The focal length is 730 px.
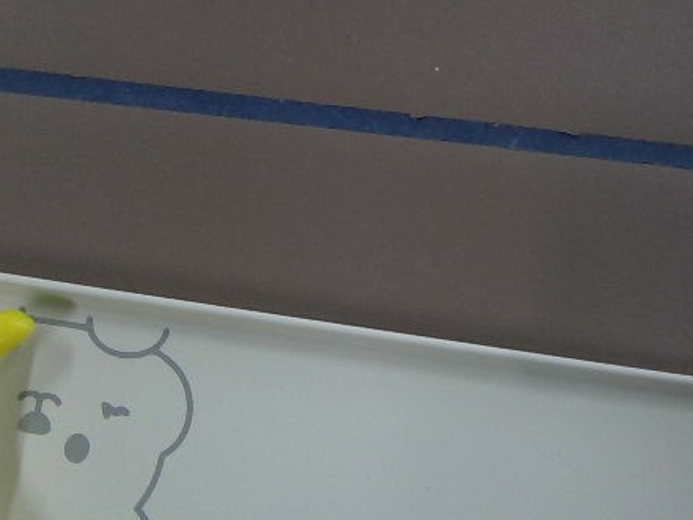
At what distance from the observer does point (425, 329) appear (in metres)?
0.29

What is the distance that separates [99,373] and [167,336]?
28 mm

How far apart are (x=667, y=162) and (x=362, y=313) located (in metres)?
0.14

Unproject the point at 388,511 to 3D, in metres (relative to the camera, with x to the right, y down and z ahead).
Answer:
(0.016, 0.095, 0.279)

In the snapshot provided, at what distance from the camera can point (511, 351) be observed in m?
0.28

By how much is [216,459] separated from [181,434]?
0.02 metres

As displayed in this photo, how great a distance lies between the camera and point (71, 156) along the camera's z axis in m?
0.29

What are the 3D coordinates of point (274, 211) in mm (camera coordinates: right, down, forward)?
(-29, -19, 289)

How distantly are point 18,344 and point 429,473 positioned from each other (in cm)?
16.4

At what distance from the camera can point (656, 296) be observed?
292 mm

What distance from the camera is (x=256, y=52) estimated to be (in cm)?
29.5

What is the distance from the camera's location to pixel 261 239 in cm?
28.8

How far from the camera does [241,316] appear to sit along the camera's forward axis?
0.28 metres

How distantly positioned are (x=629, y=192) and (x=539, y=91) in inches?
2.16

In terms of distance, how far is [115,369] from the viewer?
279 millimetres

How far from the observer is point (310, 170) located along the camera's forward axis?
29.2 cm

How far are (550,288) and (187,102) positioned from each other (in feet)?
0.54

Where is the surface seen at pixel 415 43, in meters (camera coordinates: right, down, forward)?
(0.028, -0.089, 0.298)
